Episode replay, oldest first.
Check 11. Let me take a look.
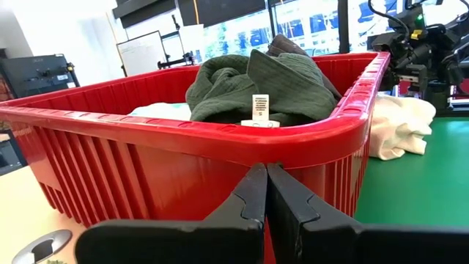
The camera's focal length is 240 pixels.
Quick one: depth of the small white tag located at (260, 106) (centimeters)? 25
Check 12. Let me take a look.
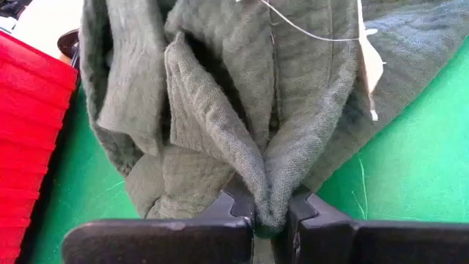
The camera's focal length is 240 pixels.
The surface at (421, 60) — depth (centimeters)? 12
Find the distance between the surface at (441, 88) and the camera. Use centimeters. 12
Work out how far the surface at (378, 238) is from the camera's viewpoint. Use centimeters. 3
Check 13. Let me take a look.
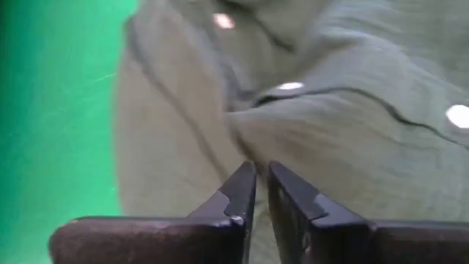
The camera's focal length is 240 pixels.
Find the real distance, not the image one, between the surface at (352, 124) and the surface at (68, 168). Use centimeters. 21
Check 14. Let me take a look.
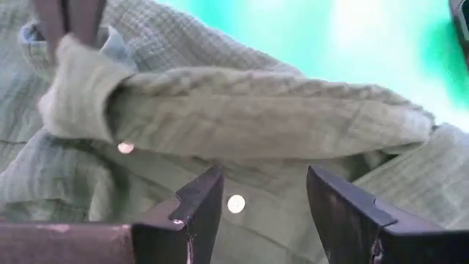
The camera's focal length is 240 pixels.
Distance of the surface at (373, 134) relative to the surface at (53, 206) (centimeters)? 20
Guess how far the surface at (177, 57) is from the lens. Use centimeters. 19
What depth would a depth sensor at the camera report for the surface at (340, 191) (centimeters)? 8
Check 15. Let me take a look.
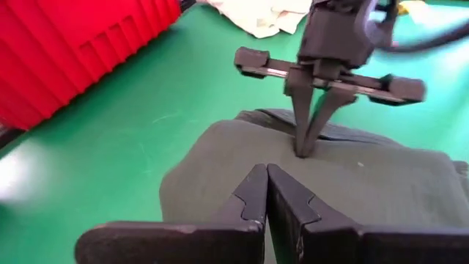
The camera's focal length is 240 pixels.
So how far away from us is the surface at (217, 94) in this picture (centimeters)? 39
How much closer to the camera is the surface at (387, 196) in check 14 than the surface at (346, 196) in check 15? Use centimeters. 10
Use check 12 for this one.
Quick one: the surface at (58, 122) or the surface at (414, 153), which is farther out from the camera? surface at (58, 122)
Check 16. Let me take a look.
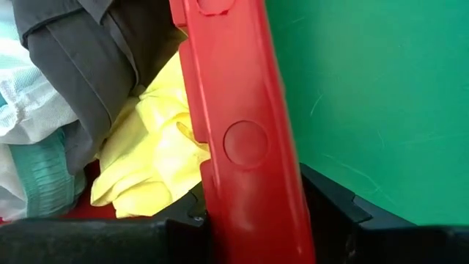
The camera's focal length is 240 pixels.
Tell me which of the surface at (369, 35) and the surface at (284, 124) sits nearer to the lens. surface at (284, 124)
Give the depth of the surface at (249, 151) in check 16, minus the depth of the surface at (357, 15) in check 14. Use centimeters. -16
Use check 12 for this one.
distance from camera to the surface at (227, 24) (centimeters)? 11
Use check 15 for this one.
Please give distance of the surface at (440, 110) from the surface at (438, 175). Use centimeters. 13
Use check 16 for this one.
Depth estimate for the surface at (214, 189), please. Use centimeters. 7
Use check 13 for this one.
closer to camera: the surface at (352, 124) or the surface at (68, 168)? surface at (352, 124)
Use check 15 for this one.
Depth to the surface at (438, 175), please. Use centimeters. 24
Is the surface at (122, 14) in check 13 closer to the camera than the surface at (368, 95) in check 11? No.
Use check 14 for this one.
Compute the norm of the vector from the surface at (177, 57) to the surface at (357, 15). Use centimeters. 18
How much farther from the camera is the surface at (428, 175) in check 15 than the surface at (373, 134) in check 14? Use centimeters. 10
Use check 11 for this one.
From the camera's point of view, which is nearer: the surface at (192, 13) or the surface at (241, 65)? surface at (241, 65)
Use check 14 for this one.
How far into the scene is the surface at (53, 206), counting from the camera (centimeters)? 15
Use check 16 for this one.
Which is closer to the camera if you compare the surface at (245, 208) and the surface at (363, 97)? surface at (245, 208)
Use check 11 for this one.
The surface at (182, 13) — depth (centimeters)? 372
